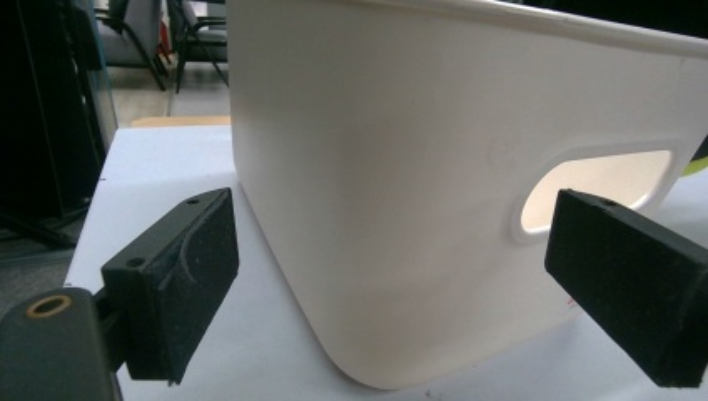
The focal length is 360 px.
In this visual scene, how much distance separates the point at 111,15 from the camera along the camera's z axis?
171.5 cm

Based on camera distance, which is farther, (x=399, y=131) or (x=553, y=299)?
(x=553, y=299)

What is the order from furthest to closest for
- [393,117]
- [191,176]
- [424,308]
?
[191,176] → [424,308] → [393,117]

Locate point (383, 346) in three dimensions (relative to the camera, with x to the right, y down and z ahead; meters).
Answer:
(0.012, 0.059, 0.146)

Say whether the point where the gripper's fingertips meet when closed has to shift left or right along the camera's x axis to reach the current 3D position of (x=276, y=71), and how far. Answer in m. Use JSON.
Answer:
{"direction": "left", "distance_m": 0.042}

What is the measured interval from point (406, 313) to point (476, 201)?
5.0 cm

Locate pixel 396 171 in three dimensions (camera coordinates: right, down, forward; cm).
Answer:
(1.2, -0.9, 10.6)

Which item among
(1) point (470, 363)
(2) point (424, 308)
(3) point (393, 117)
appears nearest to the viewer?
(3) point (393, 117)

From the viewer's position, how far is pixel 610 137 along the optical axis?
124 millimetres

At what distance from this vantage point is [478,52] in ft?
0.298

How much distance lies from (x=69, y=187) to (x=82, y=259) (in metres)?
1.023

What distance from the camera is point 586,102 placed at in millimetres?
117

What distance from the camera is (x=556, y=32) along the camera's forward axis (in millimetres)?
93

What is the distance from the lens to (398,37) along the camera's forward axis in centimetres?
9.0

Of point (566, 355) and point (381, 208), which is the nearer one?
point (381, 208)

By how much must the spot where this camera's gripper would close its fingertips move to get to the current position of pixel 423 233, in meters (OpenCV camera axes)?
(0.013, 0.003, 0.003)

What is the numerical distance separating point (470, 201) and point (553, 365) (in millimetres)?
133

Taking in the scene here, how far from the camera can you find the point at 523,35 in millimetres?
93

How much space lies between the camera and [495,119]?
0.103m

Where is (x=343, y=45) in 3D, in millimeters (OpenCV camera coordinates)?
(-3, -43, 100)

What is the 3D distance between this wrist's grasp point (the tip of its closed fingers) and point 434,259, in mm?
25

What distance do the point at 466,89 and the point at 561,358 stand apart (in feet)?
0.570

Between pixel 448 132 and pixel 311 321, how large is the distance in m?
0.119

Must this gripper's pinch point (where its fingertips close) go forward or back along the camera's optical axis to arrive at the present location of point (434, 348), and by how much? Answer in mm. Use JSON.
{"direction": "forward", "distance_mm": 45}

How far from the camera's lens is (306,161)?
5.27 inches

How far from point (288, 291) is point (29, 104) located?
1.041 meters
